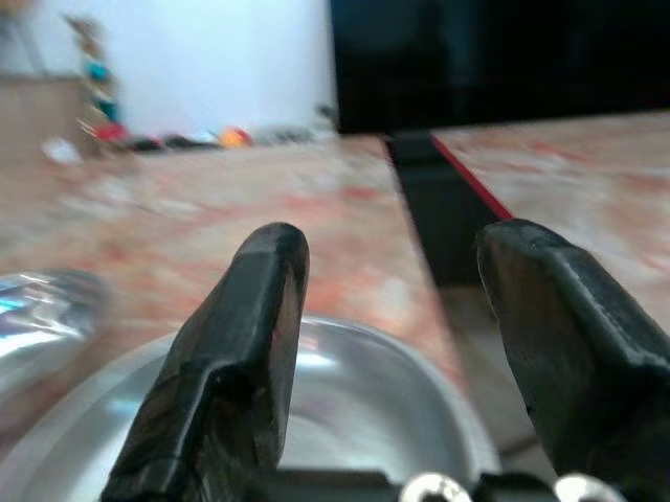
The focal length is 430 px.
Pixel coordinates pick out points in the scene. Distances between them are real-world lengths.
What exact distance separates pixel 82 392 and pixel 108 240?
33.2cm

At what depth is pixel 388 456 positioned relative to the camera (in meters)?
0.191

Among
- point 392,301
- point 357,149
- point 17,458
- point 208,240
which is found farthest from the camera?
point 357,149

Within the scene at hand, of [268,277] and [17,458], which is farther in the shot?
[17,458]

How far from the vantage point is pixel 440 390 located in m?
0.195

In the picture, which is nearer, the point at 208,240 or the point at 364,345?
the point at 364,345

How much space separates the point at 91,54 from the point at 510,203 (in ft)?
4.122

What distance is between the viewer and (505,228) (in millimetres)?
91

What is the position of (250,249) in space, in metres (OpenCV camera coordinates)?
(-0.016, 0.000, 0.078)

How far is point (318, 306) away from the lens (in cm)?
32.7

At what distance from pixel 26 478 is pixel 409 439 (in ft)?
0.537

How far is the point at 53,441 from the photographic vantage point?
187mm

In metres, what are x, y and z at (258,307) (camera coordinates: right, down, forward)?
(-0.011, 0.009, 0.062)

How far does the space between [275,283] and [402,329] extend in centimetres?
23.8

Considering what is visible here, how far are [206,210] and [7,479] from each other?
416mm

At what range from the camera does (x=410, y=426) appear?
0.196 metres

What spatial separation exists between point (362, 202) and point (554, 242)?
47.5cm

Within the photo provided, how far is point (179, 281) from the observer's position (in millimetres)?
386

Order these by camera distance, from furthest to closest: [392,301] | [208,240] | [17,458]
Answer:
[208,240] → [392,301] → [17,458]

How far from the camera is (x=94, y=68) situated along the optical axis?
120.5 centimetres

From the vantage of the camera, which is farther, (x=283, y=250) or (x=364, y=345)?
(x=364, y=345)

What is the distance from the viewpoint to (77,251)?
1.541 feet

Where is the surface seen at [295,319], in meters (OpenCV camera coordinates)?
(-0.007, 0.013, 0.075)
